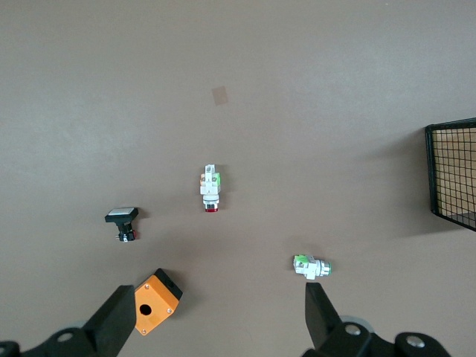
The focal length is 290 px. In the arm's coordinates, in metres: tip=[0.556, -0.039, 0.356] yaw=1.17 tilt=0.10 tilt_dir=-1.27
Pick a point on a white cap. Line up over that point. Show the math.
White cap: at (123, 221)
Spot straight below the gripper: (249, 185)
Error right in the picture: about -0.227 m
Error up in the picture: about -0.058 m
Picture right, in the arm's axes = (cos(yaw), sin(yaw)) = (cos(1.17), sin(1.17)) = (0.390, 0.921)
Picture up, in the arm's axes = (-sin(yaw), cos(yaw)) = (-0.921, 0.390)
Move = error right * picture right + error up * picture up = -0.227 * (0.390, 0.921) + (-0.058) * (-0.921, 0.390) = (-0.035, -0.232) m
Goal = tip + move = (0.556, -0.039) + (-0.035, -0.232) = (0.521, -0.271) m
Distance to move = sqrt((-0.035)^2 + (-0.232)^2) = 0.235 m
Already lined up (within 0.02 m)? 0.235 >= 0.02, so no
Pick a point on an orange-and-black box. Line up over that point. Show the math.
Orange-and-black box: at (156, 302)
Spot straight below the gripper: (249, 185)
Error right in the picture: about -0.163 m
Error up in the picture: about -0.195 m
Picture right, in the arm's axes = (cos(yaw), sin(yaw)) = (cos(1.17), sin(1.17)) = (0.390, 0.921)
Picture up, in the arm's axes = (-sin(yaw), cos(yaw)) = (-0.921, 0.390)
Move = error right * picture right + error up * picture up = -0.163 * (0.390, 0.921) + (-0.195) * (-0.921, 0.390) = (0.116, -0.226) m
Goal = tip + move = (0.556, -0.039) + (0.116, -0.226) = (0.672, -0.265) m
Distance to move = sqrt(0.116^2 + (-0.226)^2) = 0.254 m
Already lined up (within 0.02 m)? 0.254 >= 0.02, so no
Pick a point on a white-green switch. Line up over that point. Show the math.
White-green switch: at (313, 267)
Spot straight below the gripper: (249, 185)
Error right in the picture: about 0.111 m
Error up in the picture: about -0.141 m
Picture right, in the arm's axes = (cos(yaw), sin(yaw)) = (cos(1.17), sin(1.17)) = (0.390, 0.921)
Picture up, in the arm's axes = (-sin(yaw), cos(yaw)) = (-0.921, 0.390)
Move = error right * picture right + error up * picture up = 0.111 * (0.390, 0.921) + (-0.141) * (-0.921, 0.390) = (0.173, 0.047) m
Goal = tip + move = (0.556, -0.039) + (0.173, 0.047) = (0.729, 0.008) m
Distance to move = sqrt(0.173^2 + 0.047^2) = 0.179 m
Already lined up (within 0.02 m)? 0.179 >= 0.02, so no
